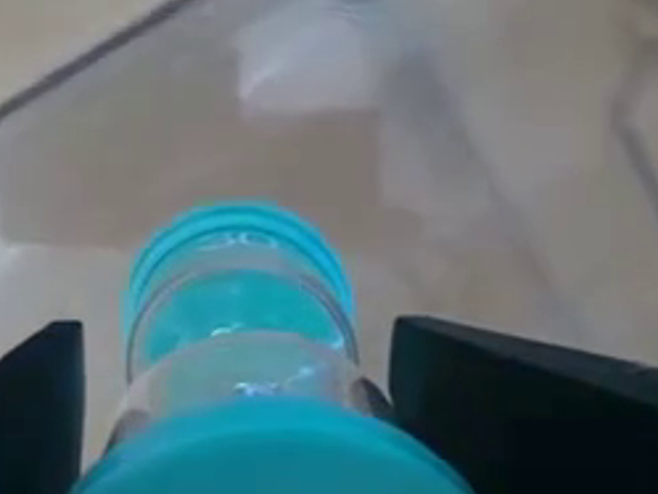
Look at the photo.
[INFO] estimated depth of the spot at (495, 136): 0.230 m.
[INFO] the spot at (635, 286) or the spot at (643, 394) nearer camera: The spot at (643, 394).
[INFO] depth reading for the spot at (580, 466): 0.073 m.
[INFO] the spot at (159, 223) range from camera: 0.218 m.
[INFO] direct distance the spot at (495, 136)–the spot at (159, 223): 0.089 m.
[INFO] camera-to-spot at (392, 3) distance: 0.218 m.
